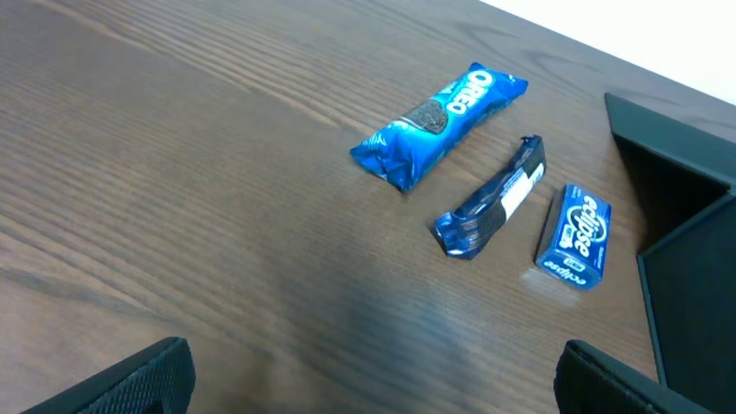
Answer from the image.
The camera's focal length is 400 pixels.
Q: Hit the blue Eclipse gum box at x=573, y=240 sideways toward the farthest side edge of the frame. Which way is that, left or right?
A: left
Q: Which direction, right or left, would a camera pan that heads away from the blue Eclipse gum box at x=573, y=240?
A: left
